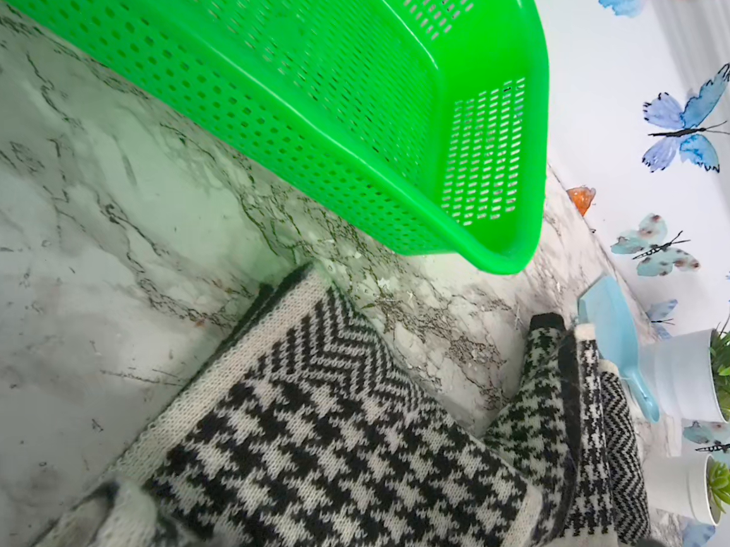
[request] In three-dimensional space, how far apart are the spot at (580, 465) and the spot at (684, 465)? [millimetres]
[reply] 338 millimetres
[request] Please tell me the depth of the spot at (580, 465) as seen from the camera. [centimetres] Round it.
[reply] 36 centimetres
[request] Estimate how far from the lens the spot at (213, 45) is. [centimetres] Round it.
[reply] 17 centimetres
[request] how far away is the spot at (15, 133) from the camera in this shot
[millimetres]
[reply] 214 millimetres
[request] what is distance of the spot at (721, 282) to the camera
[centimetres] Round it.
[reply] 64 centimetres
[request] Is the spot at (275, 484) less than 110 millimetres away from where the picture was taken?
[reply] nope
